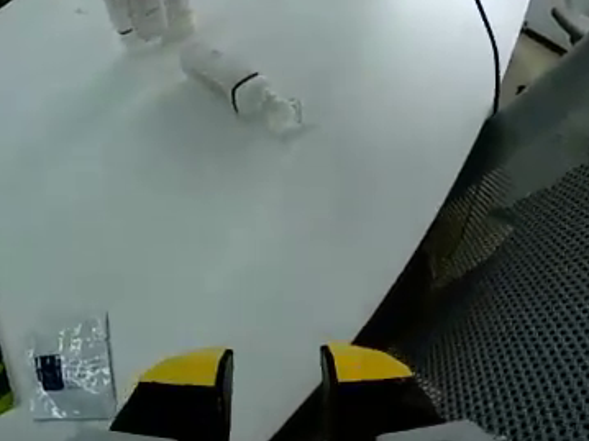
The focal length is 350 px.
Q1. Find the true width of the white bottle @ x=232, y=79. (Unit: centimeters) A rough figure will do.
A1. Around 3 cm across.

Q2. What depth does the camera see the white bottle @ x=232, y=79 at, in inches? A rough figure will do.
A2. Depth: 10 in.

